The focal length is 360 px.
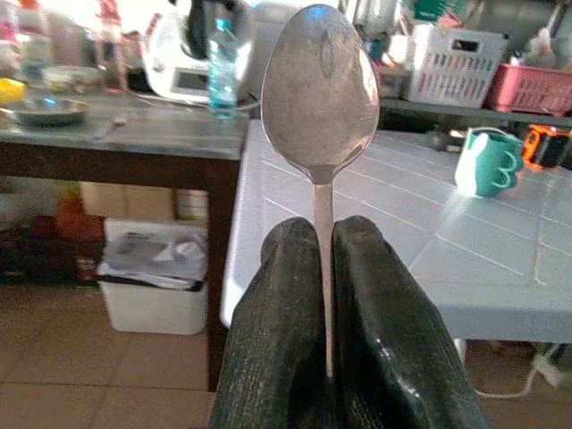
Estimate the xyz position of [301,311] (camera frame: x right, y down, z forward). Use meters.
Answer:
(0.003, 0.018, 0.062)

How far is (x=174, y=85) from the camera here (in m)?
1.001

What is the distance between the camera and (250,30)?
1054mm

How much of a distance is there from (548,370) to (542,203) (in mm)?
878

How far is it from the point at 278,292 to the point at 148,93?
1.225 meters

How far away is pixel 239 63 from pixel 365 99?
990mm

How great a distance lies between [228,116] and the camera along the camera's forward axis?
2.985ft

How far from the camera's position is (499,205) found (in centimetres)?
55.8

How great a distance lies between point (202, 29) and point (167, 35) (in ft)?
0.502

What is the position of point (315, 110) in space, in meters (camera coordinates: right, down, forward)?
(0.010, -0.034, 0.123)

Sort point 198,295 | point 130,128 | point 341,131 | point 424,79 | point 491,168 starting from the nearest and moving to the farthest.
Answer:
point 341,131, point 491,168, point 130,128, point 424,79, point 198,295

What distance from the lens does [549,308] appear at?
0.327 metres

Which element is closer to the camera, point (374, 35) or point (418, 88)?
point (418, 88)

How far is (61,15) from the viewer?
44.59 inches

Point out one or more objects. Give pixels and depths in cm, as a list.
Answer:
- spoon (320, 79): 12.3 cm

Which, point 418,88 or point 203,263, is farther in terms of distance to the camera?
point 203,263

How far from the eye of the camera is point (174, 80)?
39.57 inches

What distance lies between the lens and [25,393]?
950 mm
